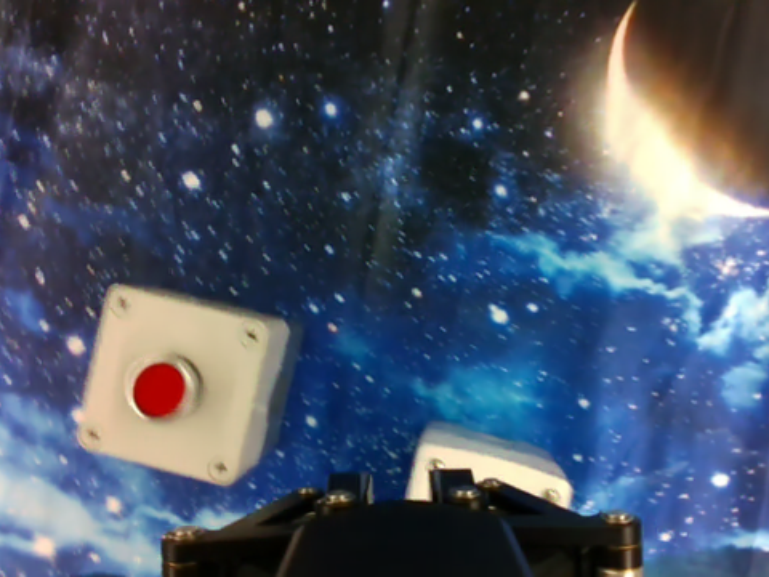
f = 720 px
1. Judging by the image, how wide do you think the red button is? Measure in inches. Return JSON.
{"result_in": 0.9}
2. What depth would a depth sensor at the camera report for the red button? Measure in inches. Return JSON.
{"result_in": 12.4}
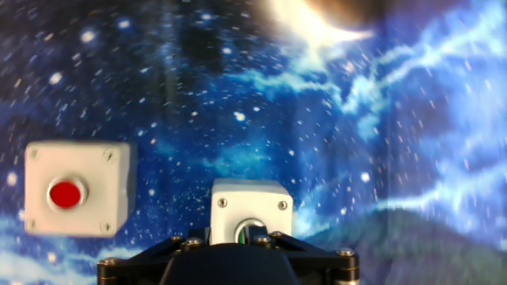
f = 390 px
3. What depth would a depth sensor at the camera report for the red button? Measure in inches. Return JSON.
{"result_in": 12.3}
